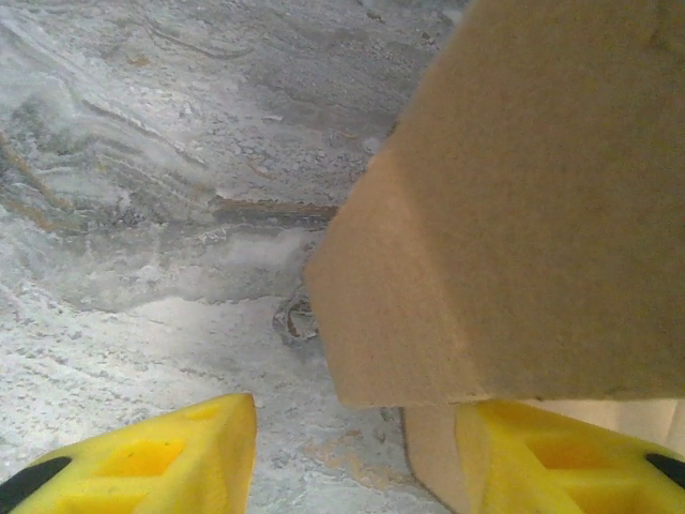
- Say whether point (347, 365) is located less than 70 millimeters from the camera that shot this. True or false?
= False.
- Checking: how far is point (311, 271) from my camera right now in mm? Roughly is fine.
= 187
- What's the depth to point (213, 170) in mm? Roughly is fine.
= 197
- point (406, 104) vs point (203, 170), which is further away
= point (406, 104)
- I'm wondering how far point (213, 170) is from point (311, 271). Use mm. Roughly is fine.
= 67
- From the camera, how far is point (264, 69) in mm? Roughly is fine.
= 215
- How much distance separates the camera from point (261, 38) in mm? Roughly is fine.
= 218
